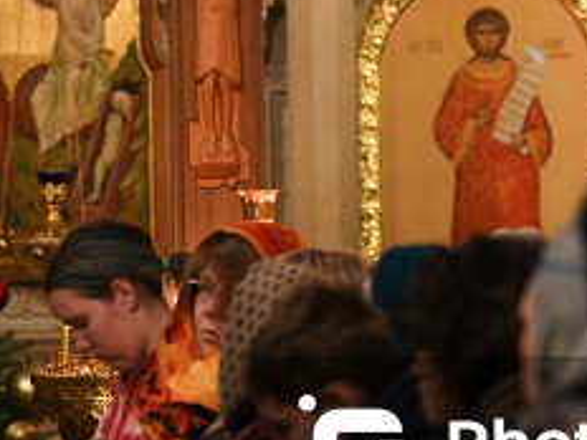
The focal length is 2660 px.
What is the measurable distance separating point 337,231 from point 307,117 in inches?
18.4

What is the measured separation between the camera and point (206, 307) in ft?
17.3

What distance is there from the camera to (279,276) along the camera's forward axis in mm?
4259

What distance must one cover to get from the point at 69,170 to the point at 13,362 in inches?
139

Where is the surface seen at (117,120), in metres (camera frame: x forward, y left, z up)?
(10.62, 0.70, 0.40)

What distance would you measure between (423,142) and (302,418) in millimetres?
7515

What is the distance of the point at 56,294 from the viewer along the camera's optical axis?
19.0 ft

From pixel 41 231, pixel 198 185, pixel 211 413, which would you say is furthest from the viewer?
pixel 41 231

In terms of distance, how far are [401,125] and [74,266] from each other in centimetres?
529

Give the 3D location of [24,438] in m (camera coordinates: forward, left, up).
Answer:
(6.33, 0.64, -0.52)

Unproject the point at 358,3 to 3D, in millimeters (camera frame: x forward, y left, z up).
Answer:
(10784, -260, 875)

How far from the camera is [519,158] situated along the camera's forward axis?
36.3 feet

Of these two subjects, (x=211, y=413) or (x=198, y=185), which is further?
(x=198, y=185)

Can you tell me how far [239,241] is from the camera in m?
5.37

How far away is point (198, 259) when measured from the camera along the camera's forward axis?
5328mm

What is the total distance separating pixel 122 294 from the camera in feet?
18.8

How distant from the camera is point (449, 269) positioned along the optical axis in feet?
9.79

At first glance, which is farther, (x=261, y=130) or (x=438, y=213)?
(x=438, y=213)

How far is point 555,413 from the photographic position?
2.39 m

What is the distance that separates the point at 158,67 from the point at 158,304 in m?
4.92

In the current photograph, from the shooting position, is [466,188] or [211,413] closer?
[211,413]

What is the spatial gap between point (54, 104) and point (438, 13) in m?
1.67

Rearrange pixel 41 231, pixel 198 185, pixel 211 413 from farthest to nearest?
pixel 41 231
pixel 198 185
pixel 211 413
